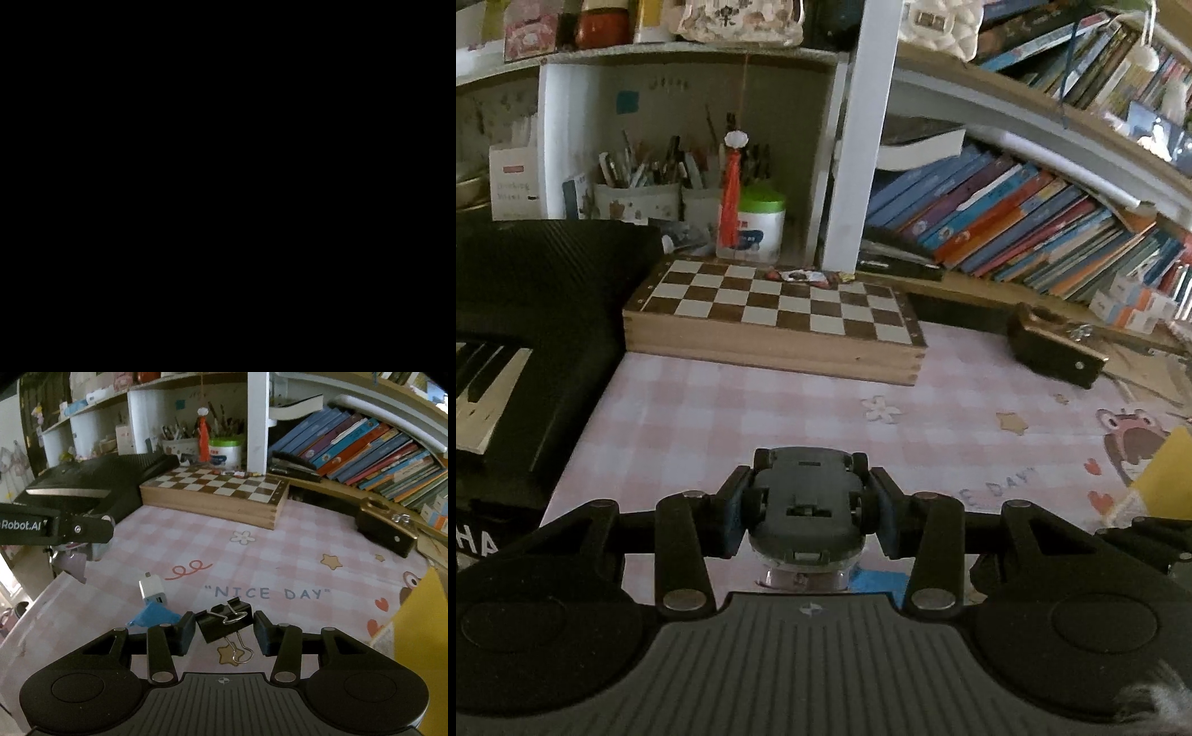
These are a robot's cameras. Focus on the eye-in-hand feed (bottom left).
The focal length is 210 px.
1. Say how far the black binder clip seen at (223,620) is from the point at (81,643). Measure in cm.
The vector from the black binder clip seen at (223,620) to the point at (81,643) has a length of 18.2cm.
2. how far apart the point at (174,533) and the point at (320,446)
Measure in cm.
The distance from the point at (174,533) to the point at (320,446) is 39.1cm.
3. is the black binder clip seen at (223,620) further away than 28cm from cam
No.
4. What's the depth to the point at (264,561) in cm?
The camera's distance to the point at (264,561) comes out to 28.5cm.
5. Looking at this photo, what's the depth of the point at (270,553) in cm?
In camera coordinates, the point at (270,553) has a depth of 29.9cm.
6. Is the point at (183,410) more remote from the camera than the point at (81,643)?
Yes.
7. Where along the depth axis is the point at (320,446), counting from the camera in cm?
The distance from the camera to the point at (320,446) is 40.1cm.
8. Which is farther from the spot the photo was taken from, the point at (167,512) or the point at (174,533)?
Comparing the point at (167,512) with the point at (174,533), the object at greater depth is the point at (167,512).
